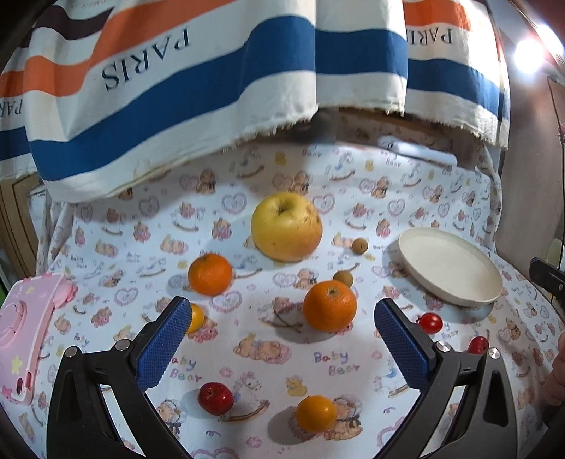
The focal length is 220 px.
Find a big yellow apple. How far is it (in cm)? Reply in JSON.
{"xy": [285, 220], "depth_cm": 24.3}
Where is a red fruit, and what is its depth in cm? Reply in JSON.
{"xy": [214, 397], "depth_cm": 11.2}
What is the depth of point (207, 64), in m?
0.17
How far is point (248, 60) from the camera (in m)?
0.15
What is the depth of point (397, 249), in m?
0.32
